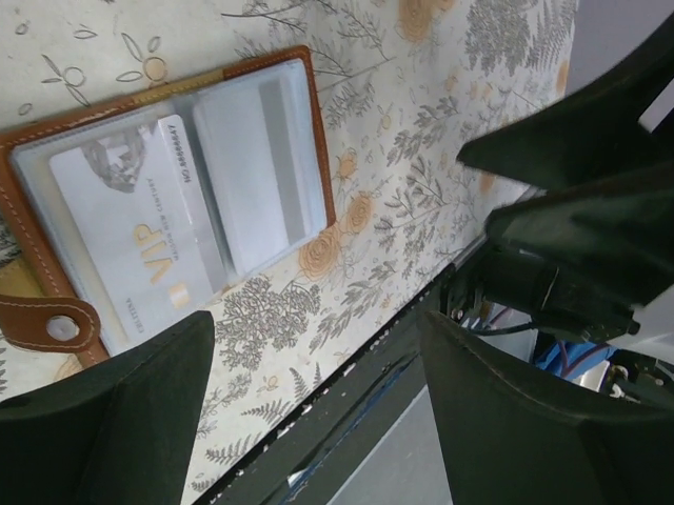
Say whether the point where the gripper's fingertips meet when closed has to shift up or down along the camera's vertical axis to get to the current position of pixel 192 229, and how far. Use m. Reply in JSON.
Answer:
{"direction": "up", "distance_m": 0.030}

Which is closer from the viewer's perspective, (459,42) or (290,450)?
(290,450)

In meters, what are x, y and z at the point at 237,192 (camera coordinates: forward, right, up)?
(0.211, -0.047, 0.028)

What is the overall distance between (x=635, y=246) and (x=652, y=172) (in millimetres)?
35

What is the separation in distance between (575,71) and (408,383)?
511 millimetres

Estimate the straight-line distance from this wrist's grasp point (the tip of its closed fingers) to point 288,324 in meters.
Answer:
0.141

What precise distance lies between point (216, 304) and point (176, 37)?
12.6 centimetres

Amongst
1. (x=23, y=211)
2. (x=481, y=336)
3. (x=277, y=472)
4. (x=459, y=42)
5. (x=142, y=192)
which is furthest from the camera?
(x=481, y=336)

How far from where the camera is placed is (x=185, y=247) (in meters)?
0.199

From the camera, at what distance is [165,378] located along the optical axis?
101mm

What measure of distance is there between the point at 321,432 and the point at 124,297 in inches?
8.78

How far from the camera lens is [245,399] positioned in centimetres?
27.3

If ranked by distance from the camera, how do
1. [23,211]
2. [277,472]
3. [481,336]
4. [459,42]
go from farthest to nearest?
[481,336] → [459,42] → [277,472] → [23,211]

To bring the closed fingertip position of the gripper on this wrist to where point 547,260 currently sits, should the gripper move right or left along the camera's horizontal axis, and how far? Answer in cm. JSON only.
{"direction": "right", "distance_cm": 10.0}

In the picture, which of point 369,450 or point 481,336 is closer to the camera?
point 369,450

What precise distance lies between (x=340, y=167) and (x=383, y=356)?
190 millimetres

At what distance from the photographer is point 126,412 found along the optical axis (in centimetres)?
8.1

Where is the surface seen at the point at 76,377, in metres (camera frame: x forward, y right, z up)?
(0.088, -0.052, -0.025)

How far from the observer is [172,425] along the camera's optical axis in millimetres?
106

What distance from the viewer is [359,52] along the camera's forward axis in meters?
0.269

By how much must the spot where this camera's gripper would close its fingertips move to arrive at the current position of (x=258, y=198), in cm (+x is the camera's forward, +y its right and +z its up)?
(7.2, -3.2, 4.7)

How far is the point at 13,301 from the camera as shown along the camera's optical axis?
14.0 cm

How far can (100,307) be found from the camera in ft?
0.573

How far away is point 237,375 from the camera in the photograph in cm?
26.1

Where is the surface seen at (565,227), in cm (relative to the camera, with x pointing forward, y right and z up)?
(19.2, 9.6, 1.0)

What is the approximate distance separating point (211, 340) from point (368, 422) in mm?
297

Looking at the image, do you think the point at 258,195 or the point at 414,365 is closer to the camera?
the point at 258,195
